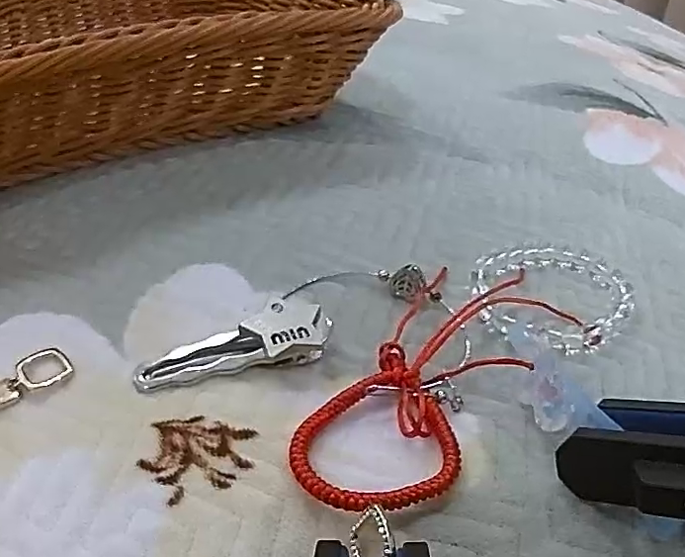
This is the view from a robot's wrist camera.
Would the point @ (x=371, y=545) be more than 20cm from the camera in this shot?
no

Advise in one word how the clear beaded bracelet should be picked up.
Gently

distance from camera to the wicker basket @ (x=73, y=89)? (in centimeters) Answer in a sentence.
From the lens, the wicker basket @ (x=73, y=89) is about 20.6cm away.

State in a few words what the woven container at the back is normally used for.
Holding or storing items

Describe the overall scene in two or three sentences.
Several small accessories, including a braided red cord bracelet, a clear beaded bracelet and a silver hair clip, lie on a pale quilted fabric with a floral pattern. A brown woven basket stands behind them. Dark parts of a gripper show at the right and bottom edges.

